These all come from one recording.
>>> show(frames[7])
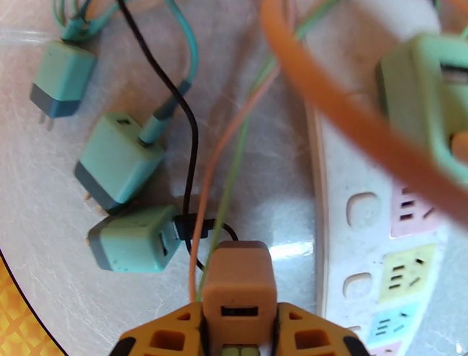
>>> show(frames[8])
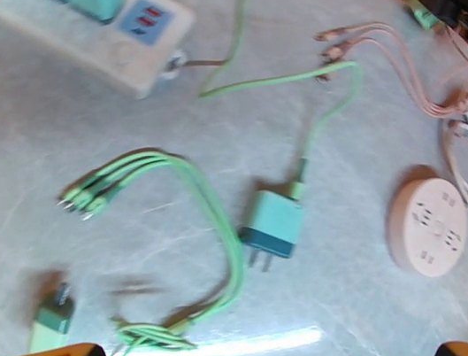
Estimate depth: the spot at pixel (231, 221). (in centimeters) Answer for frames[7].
approximately 14.3 centimeters
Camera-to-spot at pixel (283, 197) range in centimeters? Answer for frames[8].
approximately 29.0 centimeters
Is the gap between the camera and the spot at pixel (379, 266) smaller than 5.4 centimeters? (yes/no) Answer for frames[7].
no
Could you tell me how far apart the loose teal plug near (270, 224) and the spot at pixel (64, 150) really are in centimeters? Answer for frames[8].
approximately 17.1 centimeters
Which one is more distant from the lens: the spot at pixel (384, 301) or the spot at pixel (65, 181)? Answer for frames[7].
the spot at pixel (65, 181)
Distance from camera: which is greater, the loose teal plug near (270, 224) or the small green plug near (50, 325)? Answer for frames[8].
the loose teal plug
